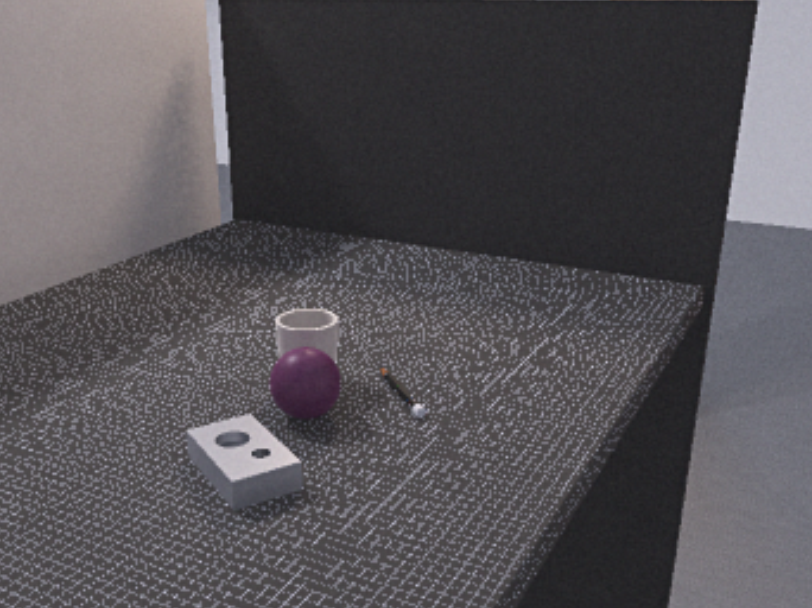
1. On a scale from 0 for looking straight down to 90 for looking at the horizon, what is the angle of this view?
70 degrees.
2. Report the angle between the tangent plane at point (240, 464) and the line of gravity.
88 degrees.
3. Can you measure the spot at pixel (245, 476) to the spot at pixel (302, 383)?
13.1 cm.
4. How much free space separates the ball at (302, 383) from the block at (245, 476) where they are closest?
3.3 cm.
